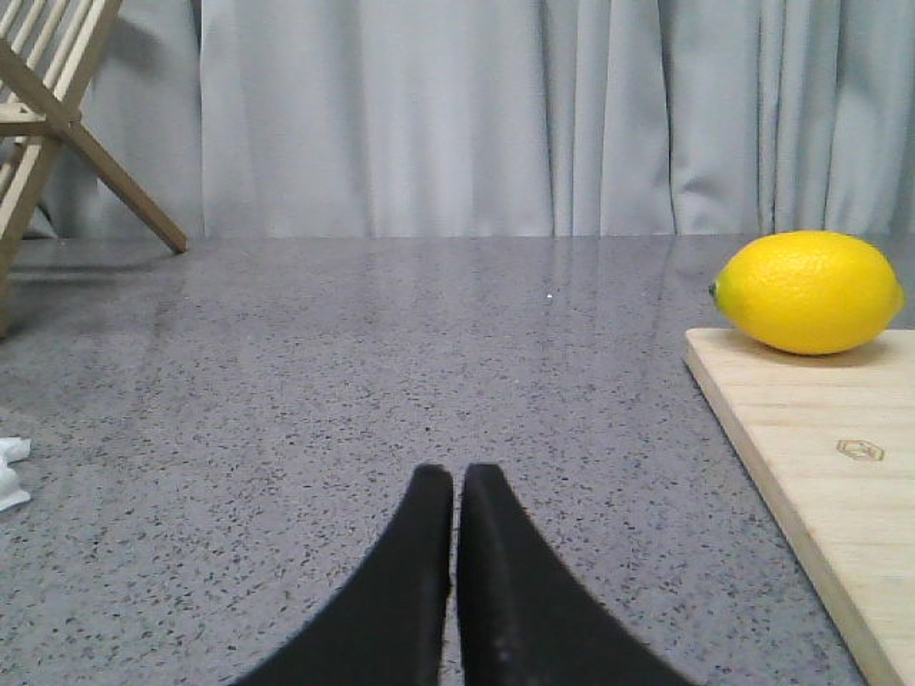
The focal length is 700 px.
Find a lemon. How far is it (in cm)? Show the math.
Location: (811, 293)
Opposite edges: (807, 230), (807, 355)
Apparent size = 355 − 230 = 125 px
True size ≈ 6.3 cm
Distance from the camera = focal length × true size / apparent size = 700 × 6.3 / 125 = 35.3 cm
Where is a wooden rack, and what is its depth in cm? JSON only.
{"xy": [57, 100], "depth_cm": 50.2}
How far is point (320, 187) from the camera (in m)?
0.727
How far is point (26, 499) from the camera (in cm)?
29.9
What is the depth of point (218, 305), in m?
0.540
